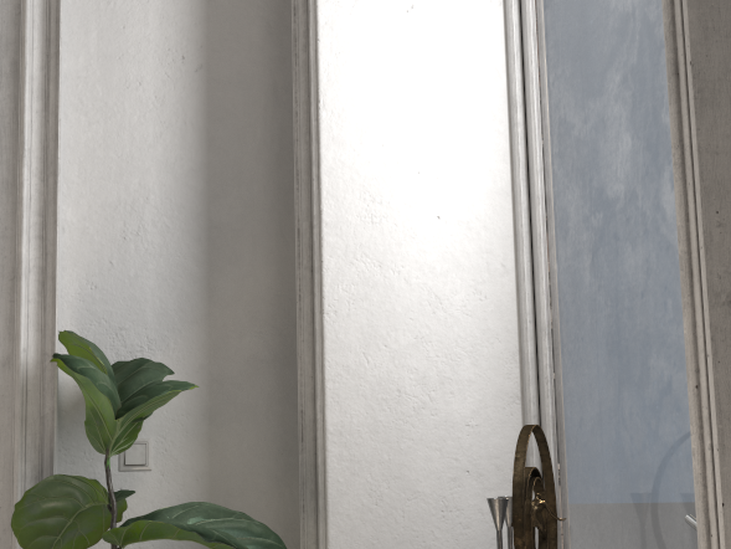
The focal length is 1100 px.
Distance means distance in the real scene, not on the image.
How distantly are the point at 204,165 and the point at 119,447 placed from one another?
84 centimetres

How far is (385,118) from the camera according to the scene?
2595 millimetres

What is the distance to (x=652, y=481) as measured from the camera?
195 cm

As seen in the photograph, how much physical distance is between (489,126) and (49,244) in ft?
3.70

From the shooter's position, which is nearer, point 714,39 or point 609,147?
point 714,39

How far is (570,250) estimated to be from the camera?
2373 millimetres

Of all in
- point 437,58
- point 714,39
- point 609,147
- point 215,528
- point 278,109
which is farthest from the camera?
point 278,109

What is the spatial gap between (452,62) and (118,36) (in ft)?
2.95

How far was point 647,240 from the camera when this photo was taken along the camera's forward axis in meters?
1.99

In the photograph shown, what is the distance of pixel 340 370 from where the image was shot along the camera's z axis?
97.2 inches

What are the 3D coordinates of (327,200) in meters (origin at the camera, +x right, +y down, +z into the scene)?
(-0.09, -0.17, 2.54)

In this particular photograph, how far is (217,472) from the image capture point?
2.74 m

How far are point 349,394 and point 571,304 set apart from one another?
0.53 meters

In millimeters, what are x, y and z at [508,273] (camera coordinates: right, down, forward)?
(333, -1, 2579)

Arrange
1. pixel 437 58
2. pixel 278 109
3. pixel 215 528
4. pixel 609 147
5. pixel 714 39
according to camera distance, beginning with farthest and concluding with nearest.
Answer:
pixel 278 109 > pixel 437 58 > pixel 215 528 > pixel 609 147 > pixel 714 39

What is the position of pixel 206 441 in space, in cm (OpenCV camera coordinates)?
(-40, 42, 275)

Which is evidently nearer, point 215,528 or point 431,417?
point 215,528

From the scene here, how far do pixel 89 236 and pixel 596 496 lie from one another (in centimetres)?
141

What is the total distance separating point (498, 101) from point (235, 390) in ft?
3.18

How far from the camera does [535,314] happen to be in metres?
2.53

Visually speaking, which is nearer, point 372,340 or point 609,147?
point 609,147

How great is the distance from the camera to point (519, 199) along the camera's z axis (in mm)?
2584

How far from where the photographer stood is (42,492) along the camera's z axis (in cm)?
247
